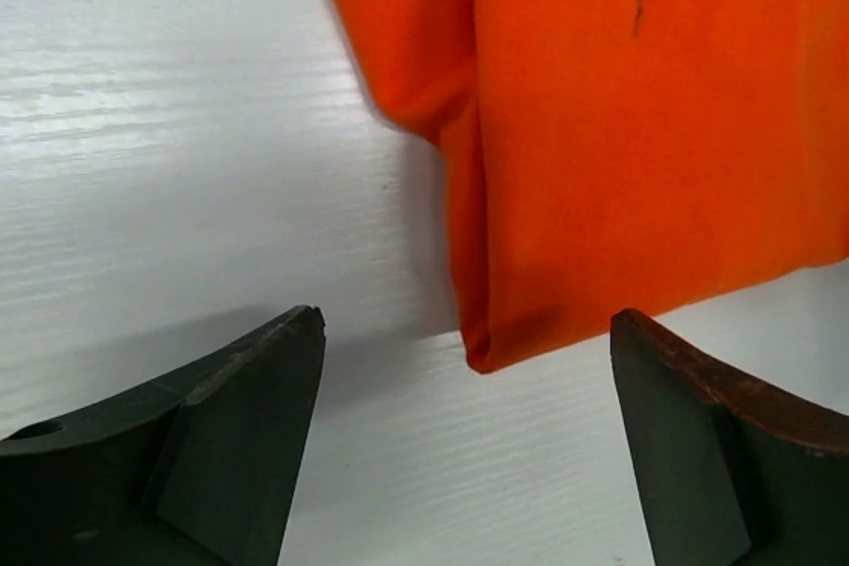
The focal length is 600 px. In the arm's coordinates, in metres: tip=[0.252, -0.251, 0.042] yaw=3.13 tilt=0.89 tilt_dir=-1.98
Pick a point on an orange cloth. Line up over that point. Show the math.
Orange cloth: at (630, 61)
Spot straight below the gripper: (425, 299)
Error right in the picture ≈ 0.054 m
Error up in the picture ≈ 0.070 m
Picture right, in the arm's axes = (cos(yaw), sin(yaw)) = (cos(3.13), sin(3.13)) = (-1.000, 0.012)
Picture up, in the arm's axes = (-sin(yaw), cos(yaw)) = (-0.012, -1.000)
Move = error right * picture right + error up * picture up = 0.054 * (-1.000, 0.012) + 0.070 * (-0.012, -1.000) = (-0.055, -0.069) m
Goal = tip + move = (0.252, -0.251) + (-0.055, -0.069) = (0.197, -0.320) m
Distance to move = sqrt((-0.055)^2 + (-0.069)^2) = 0.088 m
Lined up to begin with (within 0.02 m)? 0.088 >= 0.02, so no
